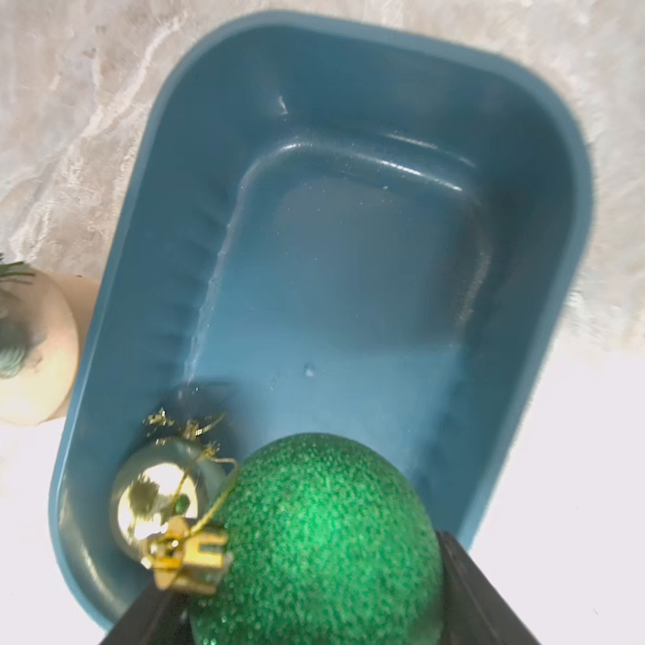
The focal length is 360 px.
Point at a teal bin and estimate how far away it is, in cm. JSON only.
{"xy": [352, 236], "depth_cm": 19.5}
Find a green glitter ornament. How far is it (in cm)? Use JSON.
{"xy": [334, 574], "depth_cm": 6.3}
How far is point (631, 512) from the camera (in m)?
0.177
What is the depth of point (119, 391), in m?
0.170
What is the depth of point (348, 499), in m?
0.069
